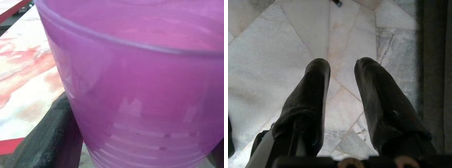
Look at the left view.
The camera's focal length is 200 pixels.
What depth does the camera see the purple cup near (158, 80) at? [centimeters] Round it. -> Approximately 5 cm.
How far is the purple cup near (158, 80) away from the spot at pixel (199, 154)? [centimeters] Round it. -> About 4 cm, straight-line.
How far does the spot at pixel (199, 154) lie from the point of view of this shot? [centimeters] Round it. -> Around 7 cm.
Please identify which of the spot at pixel (56, 103) and the spot at pixel (5, 112) is nearest the camera. -> The spot at pixel (56, 103) is closest.
Tell me how far into the scene the spot at pixel (181, 151) sits, measured from the camera. [centimeters] Round it. -> It's roughly 6 cm from the lens.
